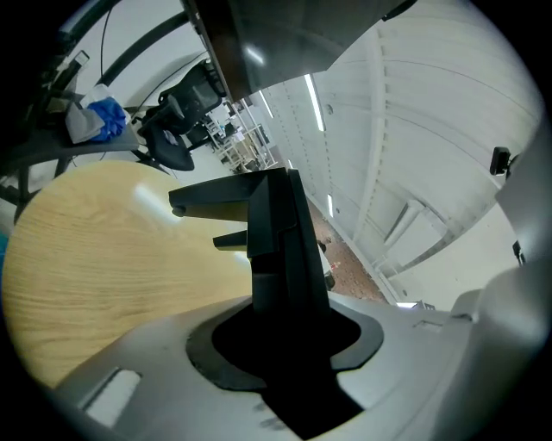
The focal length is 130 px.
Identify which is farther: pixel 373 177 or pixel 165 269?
pixel 373 177

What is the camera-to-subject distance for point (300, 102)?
2602 millimetres

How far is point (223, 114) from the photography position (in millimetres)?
1730

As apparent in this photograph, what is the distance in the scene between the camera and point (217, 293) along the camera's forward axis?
243 millimetres

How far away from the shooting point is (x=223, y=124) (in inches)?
73.86

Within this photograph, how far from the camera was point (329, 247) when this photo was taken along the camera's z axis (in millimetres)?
4240

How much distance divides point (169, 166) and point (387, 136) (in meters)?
2.544

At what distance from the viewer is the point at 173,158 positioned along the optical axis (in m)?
0.731

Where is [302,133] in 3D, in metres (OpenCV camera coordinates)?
(0.748, -2.758, 3.564)

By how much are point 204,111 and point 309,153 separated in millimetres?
3776

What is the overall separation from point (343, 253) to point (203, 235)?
4.542 metres

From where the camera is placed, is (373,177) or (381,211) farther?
(381,211)

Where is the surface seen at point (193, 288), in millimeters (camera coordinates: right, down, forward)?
(-154, 124, 197)

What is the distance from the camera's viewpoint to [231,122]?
273.8 cm

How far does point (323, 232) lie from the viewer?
14.970ft

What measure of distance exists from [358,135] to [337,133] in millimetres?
587

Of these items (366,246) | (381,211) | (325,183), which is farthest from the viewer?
(325,183)
